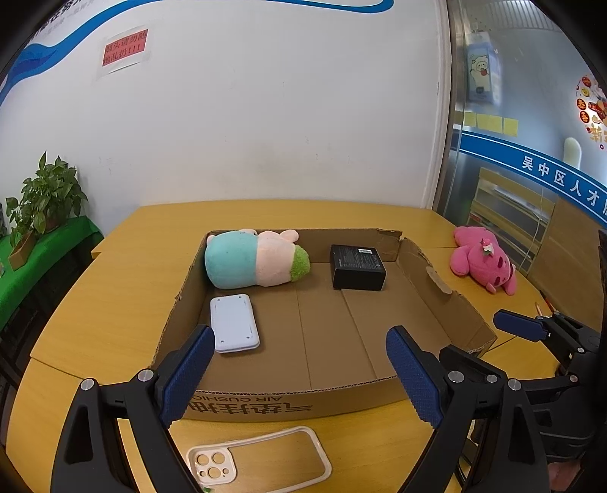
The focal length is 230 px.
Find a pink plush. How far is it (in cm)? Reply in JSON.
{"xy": [481, 263], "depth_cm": 46.8}
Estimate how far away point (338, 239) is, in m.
0.511
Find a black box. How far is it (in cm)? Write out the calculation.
Location: (356, 267)
Endpoints: (330, 267), (385, 269)
Span in the image = sqrt((385 - 330)**2 + (269 - 267)**2) = 55 px
Physical span ~ 10.7 cm
Depth = focal length * physical span / span in the image = 230 * 10.7 / 55 = 44.7 cm
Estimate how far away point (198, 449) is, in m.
0.180
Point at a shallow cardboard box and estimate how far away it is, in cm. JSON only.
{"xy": [265, 405], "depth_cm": 19.5}
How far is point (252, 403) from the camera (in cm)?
18.9
